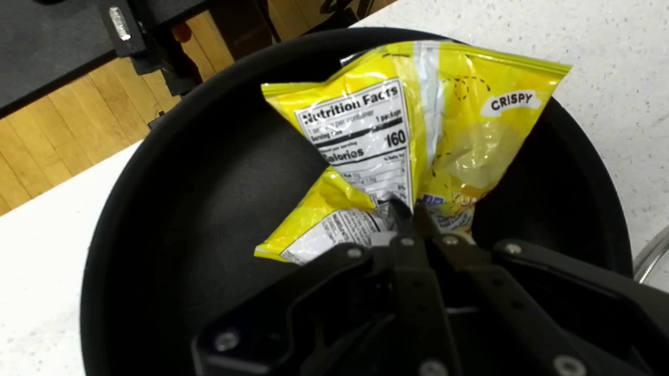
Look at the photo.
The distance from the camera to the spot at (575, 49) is 10.3 in.
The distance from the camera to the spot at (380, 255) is 5.0 in.
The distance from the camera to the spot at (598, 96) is 10.5 in.
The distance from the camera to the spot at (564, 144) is 8.1 in.
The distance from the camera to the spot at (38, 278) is 8.8 in.
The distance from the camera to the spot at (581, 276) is 4.1 in.
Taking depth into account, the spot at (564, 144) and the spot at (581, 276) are 4.9 in apart.
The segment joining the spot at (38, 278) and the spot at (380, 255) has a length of 8.5 in.
